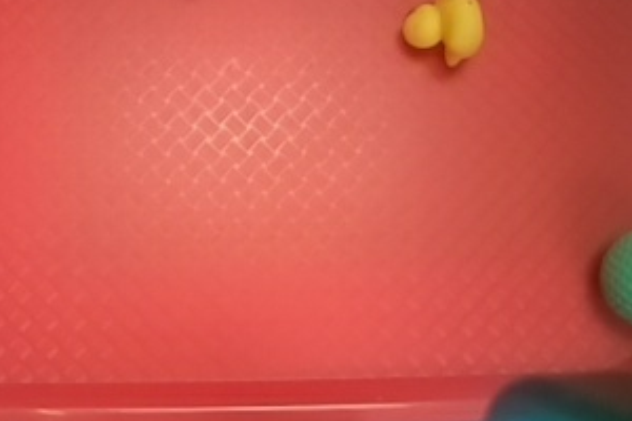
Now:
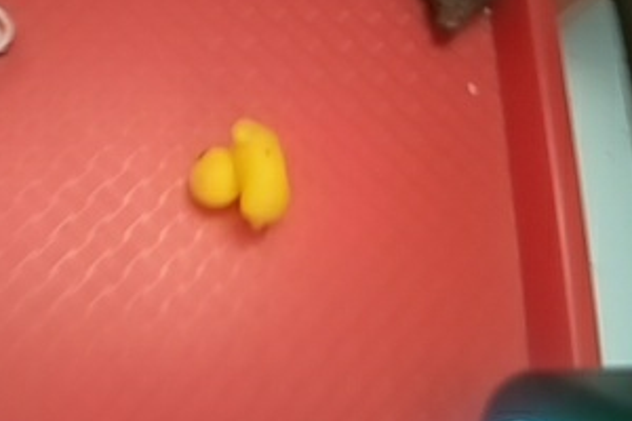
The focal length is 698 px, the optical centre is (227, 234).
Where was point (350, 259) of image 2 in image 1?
[520, 92]
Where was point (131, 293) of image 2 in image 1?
[359, 114]
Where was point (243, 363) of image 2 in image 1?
[441, 166]
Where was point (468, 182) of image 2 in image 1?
[610, 35]
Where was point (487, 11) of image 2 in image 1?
out of view
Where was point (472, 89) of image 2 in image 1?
out of view
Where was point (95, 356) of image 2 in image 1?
[334, 159]
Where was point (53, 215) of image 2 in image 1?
[300, 58]
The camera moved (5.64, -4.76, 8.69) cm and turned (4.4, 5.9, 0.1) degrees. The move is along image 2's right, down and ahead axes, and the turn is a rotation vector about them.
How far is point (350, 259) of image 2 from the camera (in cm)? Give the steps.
Match in image 1: (520, 92)
Lens distortion: small
Without the rotation = (520, 92) rotated by (-4.4, -5.9, -0.1) degrees = (435, 151)
Disparity in y = 151 - 259 = -108 px
Pixels from centre = 151 - 234 = -83 px
Depth = (focal length * move down - pixels from centre * move ahead) / disparity = (698 * (-4.76) - (-83) * 8.69) / (-108) = (-3322.48 - (-721.27)) / (-108) = -2601.21 / (-108) = 24.1 cm
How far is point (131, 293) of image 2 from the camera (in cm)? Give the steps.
Match in image 1: (359, 114)
Lens distortion: small
Without the rotation = (359, 114) rotated by (-4.4, -5.9, -0.1) degrees = (285, 170)
Disparity in x = 285 - 131 = 154 px
Pixels from centre = 285 - 227 = 58 px
Depth = (focal length * move right - pixels from centre * move ahead) / disparity = (698 * 5.64 - 58 * 8.69) / 154 = (3936.72 - 504.02) / 154 = 3432.7 / 154 = 22.3 cm
